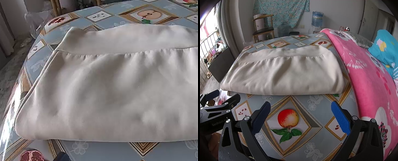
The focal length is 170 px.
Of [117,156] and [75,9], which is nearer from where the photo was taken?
[117,156]

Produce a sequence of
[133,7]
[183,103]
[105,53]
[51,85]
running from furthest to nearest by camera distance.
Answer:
[133,7] > [105,53] > [51,85] > [183,103]

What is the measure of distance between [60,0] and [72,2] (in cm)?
17.0

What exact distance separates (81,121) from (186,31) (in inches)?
9.99

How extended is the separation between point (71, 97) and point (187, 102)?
154 millimetres

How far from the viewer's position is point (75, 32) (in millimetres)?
353

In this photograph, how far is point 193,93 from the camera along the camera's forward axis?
0.189 metres

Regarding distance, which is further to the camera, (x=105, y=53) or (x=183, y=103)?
(x=105, y=53)

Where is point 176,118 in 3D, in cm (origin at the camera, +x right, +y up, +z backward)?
(8.9, -4.3, -17.4)

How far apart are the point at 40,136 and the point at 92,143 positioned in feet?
0.235

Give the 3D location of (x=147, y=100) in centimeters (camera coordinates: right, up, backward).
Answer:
(6.1, -2.5, -20.2)

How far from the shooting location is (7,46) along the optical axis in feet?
4.336

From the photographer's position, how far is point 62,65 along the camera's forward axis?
0.279m

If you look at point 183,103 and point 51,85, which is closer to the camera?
point 183,103

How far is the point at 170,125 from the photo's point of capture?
0.173m

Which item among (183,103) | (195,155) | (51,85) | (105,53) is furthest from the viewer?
(105,53)

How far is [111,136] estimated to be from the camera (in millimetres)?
188

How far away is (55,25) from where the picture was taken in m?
0.481

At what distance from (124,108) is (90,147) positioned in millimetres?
65

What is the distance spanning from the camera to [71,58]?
0.289 meters

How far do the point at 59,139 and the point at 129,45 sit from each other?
0.209 m

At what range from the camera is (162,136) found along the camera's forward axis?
0.563 feet

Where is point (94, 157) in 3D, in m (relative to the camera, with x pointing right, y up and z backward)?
(-0.008, -0.091, -0.185)
